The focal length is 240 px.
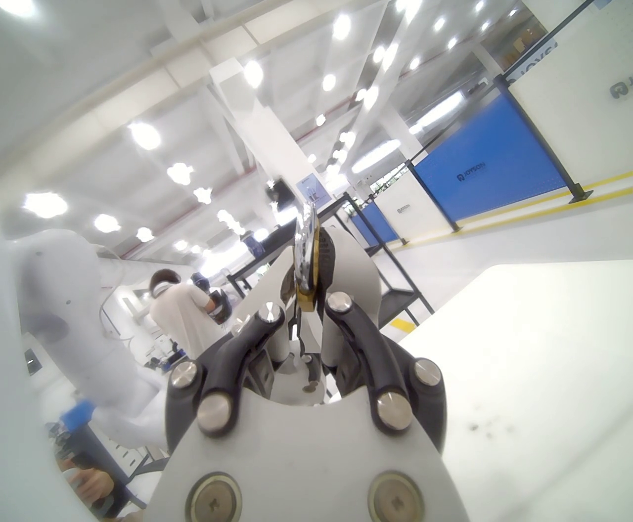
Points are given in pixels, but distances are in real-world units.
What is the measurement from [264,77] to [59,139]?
2.791 m

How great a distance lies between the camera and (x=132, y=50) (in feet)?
7.985

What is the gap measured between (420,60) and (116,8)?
5.537m

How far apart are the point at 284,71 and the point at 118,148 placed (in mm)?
2725

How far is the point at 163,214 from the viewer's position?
4.922 meters

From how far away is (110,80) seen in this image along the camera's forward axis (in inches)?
99.97

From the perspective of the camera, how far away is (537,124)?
5.458 ft

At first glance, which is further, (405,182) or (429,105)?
(429,105)

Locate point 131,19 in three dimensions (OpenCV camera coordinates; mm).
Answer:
(-1866, -2389, 2197)

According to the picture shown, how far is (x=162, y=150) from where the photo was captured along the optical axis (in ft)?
12.059

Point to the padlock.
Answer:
(304, 297)

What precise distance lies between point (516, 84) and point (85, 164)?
15.890 ft

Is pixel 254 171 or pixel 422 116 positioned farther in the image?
pixel 422 116

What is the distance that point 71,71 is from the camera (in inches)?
87.70

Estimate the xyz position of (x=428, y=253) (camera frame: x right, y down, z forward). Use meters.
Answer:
(1.550, 0.046, 3.153)

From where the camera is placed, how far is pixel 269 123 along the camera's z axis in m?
3.408

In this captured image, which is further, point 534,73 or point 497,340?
point 534,73

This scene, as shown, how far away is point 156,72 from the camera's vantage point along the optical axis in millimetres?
2626
